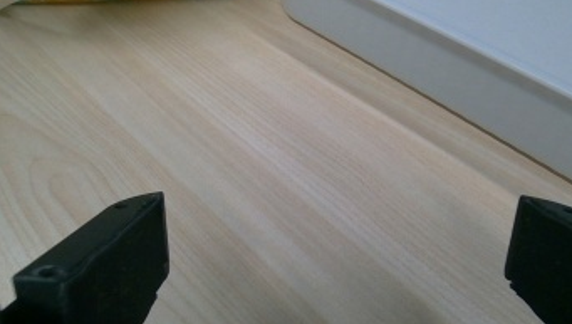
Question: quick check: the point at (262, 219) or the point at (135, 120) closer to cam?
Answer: The point at (262, 219).

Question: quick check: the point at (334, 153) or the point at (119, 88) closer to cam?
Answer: The point at (334, 153).

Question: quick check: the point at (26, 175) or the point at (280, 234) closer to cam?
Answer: The point at (280, 234).

